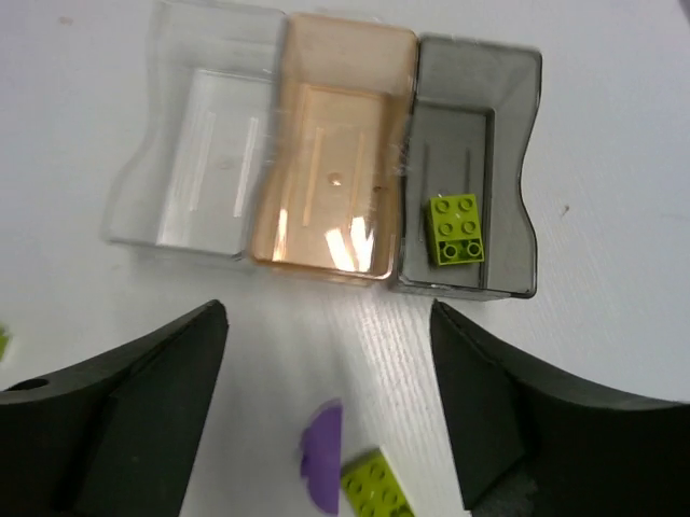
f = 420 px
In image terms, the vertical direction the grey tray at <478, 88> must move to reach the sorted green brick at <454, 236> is down.
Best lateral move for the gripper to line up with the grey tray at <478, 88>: right.
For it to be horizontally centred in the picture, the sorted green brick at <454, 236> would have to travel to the left.
